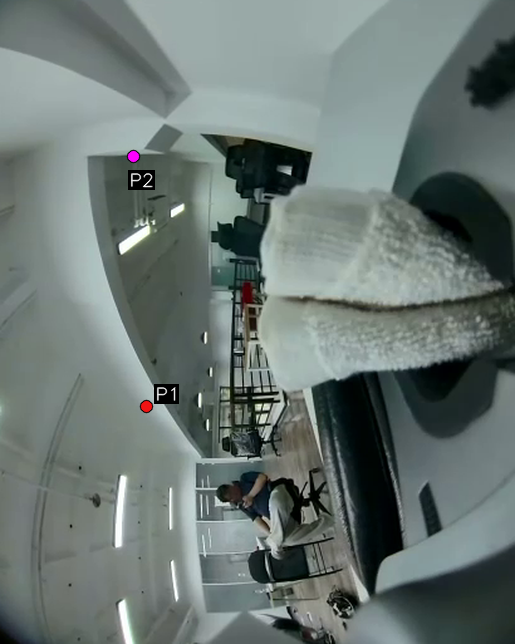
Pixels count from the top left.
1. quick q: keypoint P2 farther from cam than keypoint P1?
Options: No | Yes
No
